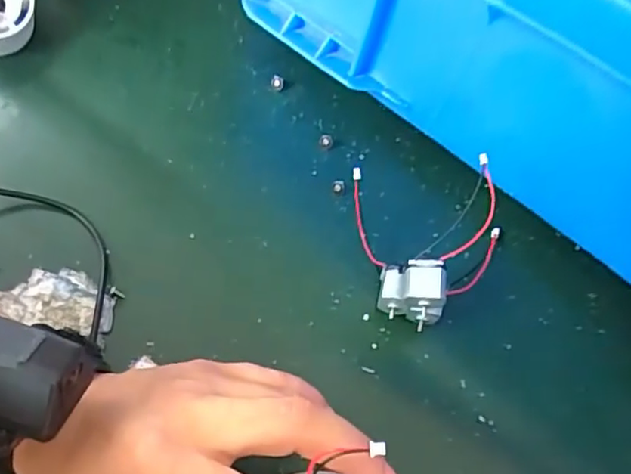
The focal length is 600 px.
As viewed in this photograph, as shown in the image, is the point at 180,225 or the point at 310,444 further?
the point at 180,225

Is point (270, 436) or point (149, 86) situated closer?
point (270, 436)

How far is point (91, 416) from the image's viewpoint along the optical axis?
0.676 ft

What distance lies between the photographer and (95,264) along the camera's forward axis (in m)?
0.310

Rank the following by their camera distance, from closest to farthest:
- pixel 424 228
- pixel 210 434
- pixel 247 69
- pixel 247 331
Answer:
pixel 210 434 → pixel 247 331 → pixel 424 228 → pixel 247 69

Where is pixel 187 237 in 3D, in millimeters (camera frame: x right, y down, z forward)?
(-71, 1, 328)

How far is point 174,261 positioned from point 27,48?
0.183 meters

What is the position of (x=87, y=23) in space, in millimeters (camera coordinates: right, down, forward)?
(-156, -144, 404)

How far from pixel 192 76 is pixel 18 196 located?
13.5cm

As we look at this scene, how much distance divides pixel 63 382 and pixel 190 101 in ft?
0.784

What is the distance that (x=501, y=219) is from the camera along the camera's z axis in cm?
35.3

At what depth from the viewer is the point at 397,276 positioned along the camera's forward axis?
0.317 m

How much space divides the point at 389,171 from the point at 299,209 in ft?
0.199

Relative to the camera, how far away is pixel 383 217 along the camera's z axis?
35.1cm

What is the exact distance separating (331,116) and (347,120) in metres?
0.010

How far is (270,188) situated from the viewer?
13.90 inches

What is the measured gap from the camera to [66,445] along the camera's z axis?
0.197 meters

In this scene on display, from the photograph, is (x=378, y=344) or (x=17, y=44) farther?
(x=17, y=44)

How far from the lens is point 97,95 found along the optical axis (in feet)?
1.234

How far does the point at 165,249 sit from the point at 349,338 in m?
0.111

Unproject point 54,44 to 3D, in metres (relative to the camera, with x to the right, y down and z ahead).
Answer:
(-0.173, -0.127, 0.387)

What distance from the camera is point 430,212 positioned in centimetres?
35.6

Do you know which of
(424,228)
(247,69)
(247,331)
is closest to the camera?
(247,331)
